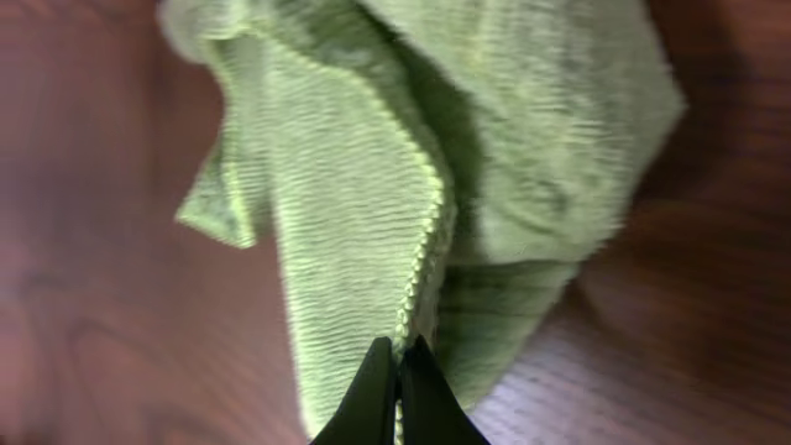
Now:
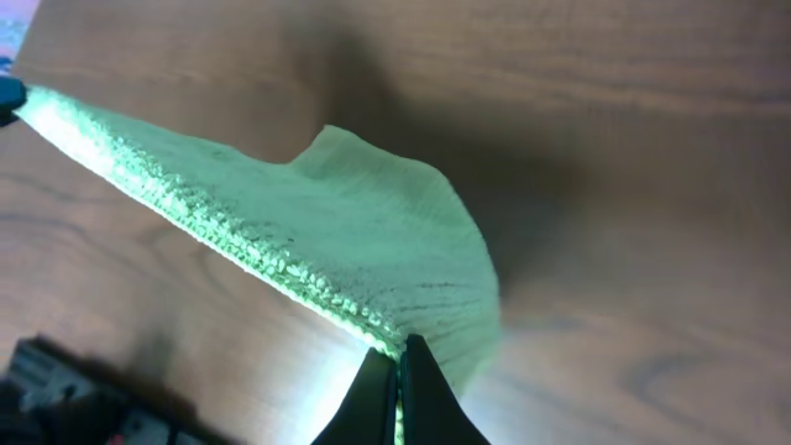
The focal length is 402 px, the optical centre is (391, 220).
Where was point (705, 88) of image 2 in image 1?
out of view
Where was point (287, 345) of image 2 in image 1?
out of view
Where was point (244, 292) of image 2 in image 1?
[120, 425]
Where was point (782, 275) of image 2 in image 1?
out of view
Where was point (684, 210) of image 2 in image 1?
out of view
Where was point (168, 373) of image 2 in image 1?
out of view
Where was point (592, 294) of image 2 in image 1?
out of view
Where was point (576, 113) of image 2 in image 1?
out of view
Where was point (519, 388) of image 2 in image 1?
out of view
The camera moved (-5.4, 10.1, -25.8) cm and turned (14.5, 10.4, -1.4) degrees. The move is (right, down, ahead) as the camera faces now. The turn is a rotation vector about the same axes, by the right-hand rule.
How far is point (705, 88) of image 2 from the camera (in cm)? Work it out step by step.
Same point in image 1: out of view, so can't triangulate
Depth ≈ 31.5 cm
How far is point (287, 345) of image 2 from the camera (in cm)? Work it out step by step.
Same point in image 1: out of view, so can't triangulate
Depth ≈ 40.0 cm
